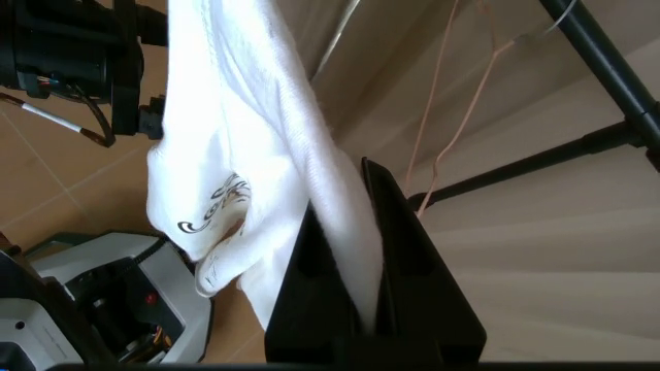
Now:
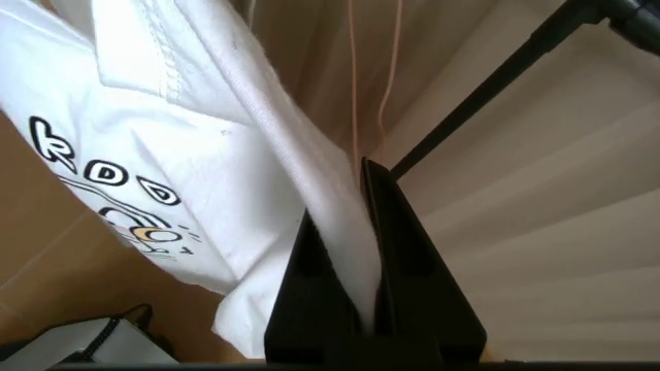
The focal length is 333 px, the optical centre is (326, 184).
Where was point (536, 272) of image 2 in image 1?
[531, 310]
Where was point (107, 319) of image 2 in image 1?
[156, 238]
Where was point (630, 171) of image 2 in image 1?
[644, 253]
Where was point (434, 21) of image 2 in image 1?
[512, 72]
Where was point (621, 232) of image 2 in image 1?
[619, 301]
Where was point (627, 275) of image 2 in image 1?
[612, 338]
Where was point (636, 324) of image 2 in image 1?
out of view
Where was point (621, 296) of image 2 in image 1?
[601, 354]
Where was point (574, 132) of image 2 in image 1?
[605, 204]
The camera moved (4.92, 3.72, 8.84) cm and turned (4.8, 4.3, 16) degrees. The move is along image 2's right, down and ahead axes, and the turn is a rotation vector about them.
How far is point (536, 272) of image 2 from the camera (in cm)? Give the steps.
In image 1: (531, 310)
Lens distortion: small
With the camera's turn undone = (531, 310) rotated by (-4.8, -4.3, -16) degrees = (533, 278)
Shift in y = 278 − 272 = 6 px, too small to triangulate
Estimated depth ≈ 83.2 cm
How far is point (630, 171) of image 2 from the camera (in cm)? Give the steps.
In image 1: (644, 253)
Lens distortion: too large to triangulate
Estimated depth ≈ 52.4 cm
